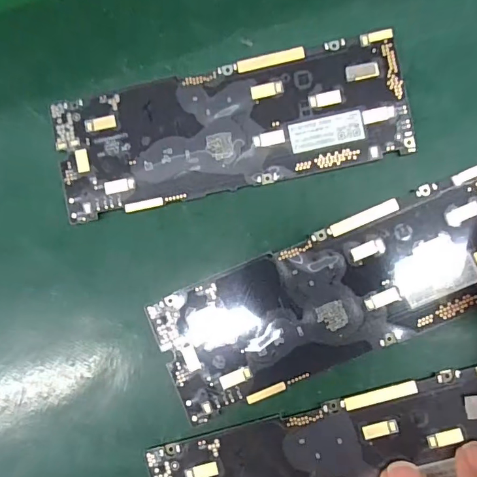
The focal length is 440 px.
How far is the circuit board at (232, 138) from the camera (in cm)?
15.8
